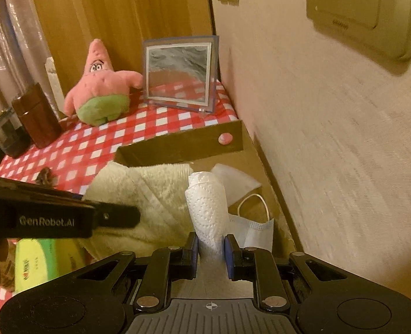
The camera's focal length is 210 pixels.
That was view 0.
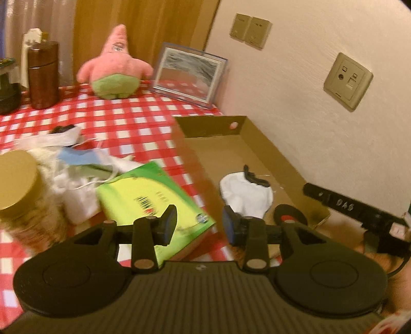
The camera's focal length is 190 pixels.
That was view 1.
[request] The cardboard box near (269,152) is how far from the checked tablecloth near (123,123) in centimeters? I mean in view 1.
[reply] 36.9
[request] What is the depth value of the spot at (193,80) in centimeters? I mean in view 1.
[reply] 56.3
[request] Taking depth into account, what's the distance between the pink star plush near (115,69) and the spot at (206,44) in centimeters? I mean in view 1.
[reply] 38.8
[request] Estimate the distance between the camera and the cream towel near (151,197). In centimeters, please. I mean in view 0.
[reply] 17.8
